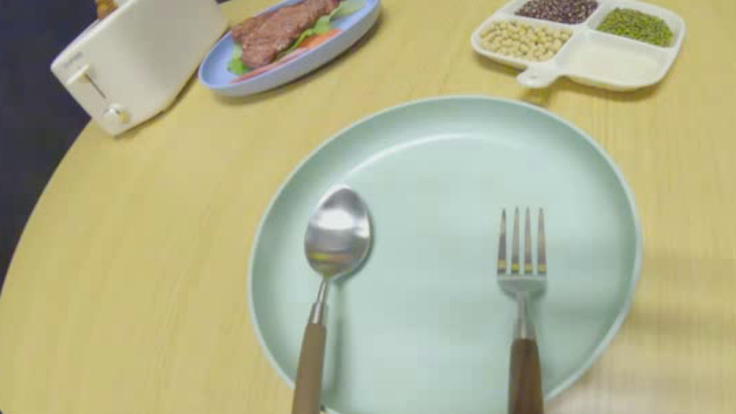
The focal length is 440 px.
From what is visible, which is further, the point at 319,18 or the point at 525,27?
the point at 319,18

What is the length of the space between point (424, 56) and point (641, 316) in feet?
0.98

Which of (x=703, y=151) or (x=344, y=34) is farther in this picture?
(x=344, y=34)

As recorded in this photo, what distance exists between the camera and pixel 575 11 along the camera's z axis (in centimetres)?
33.3

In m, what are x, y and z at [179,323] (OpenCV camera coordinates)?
(-0.137, 0.079, 0.272)

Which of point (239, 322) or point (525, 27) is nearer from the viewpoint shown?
point (239, 322)

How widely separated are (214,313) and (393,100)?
21.5 cm

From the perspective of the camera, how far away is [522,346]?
0.519 feet

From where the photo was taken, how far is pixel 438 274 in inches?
8.77

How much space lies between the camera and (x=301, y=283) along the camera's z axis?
0.811 feet

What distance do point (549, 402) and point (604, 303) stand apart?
60 millimetres

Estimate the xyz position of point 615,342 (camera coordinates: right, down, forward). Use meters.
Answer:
(0.113, 0.072, 0.171)

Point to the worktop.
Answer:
(117,324)

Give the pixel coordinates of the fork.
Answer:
(521, 352)

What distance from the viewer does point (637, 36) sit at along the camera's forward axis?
0.29m

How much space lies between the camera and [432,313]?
8.29 inches

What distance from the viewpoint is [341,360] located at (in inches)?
8.30

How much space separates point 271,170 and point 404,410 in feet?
0.71

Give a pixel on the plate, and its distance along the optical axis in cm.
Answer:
(430, 174), 26.4 cm

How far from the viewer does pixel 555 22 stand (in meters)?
0.33
